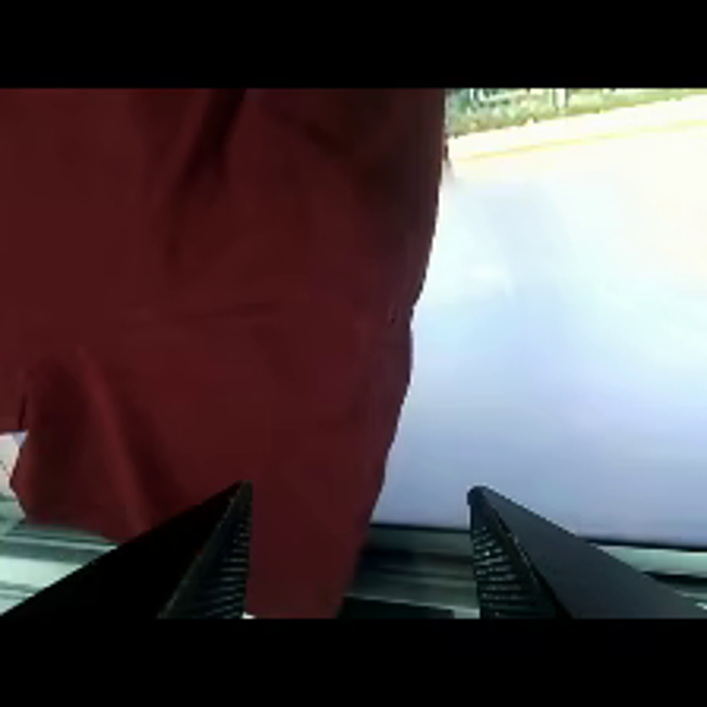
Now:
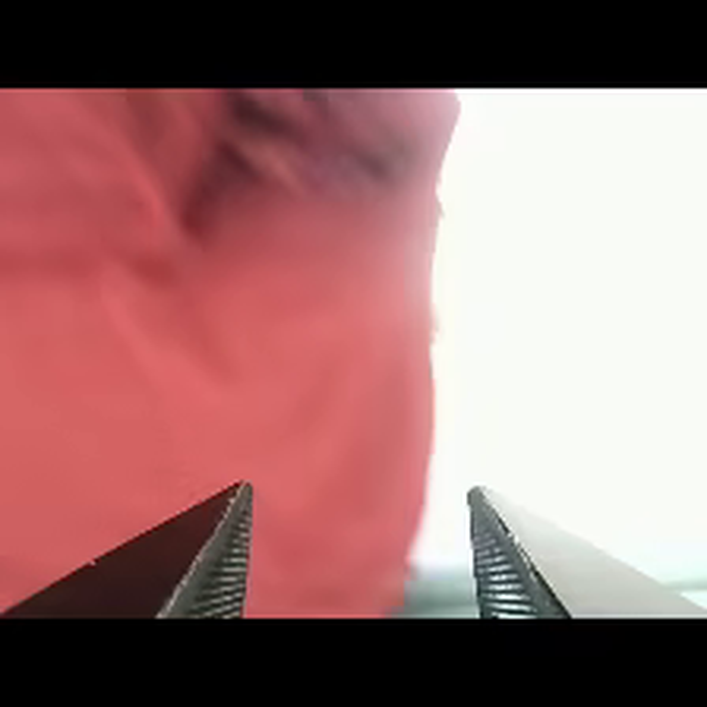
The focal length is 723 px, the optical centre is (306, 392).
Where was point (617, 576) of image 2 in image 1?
on the gripper
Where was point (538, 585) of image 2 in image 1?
on the gripper
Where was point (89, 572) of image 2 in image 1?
on the gripper
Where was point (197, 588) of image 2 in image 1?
on the gripper
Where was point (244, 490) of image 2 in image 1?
on the gripper
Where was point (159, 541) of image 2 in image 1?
on the gripper
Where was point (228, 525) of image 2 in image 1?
on the gripper
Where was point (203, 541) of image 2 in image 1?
on the gripper
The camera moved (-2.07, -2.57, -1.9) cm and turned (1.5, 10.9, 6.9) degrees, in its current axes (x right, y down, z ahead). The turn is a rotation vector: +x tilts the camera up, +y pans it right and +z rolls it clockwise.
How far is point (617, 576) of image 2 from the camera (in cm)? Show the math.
Match in image 1: it moves with the camera, so can't triangulate
Depth by eye: about 11.4 cm
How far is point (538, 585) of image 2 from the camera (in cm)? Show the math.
Match in image 1: it moves with the camera, so can't triangulate
Depth by eye: about 12.5 cm
